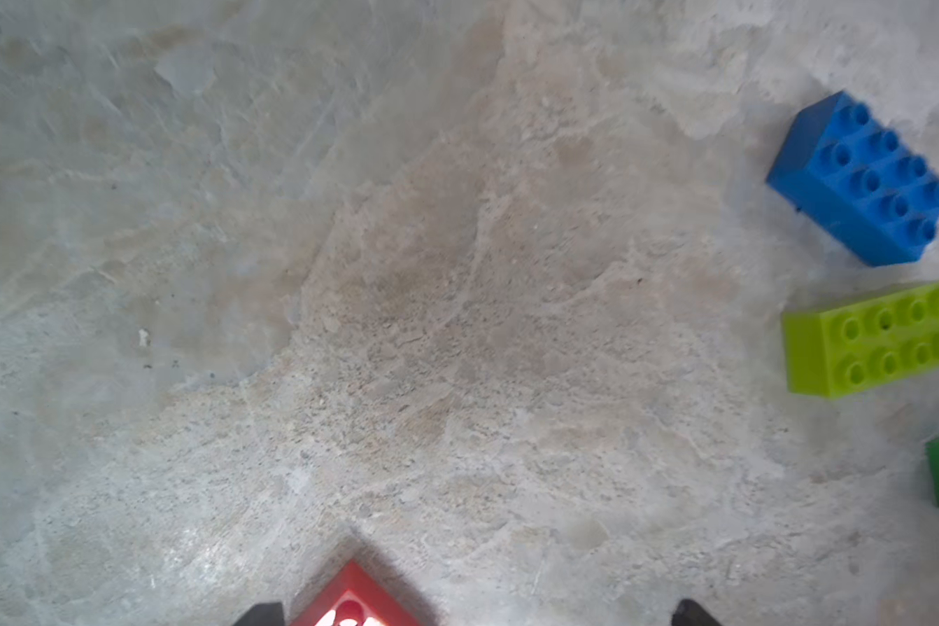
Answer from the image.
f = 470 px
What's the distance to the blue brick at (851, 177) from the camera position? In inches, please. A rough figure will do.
Approx. 7in.

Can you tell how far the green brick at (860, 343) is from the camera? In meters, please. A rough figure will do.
Approx. 0.18m.

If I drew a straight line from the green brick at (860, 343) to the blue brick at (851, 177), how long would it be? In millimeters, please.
Approx. 58mm.

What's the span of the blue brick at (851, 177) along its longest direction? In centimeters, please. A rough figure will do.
Approx. 7cm.

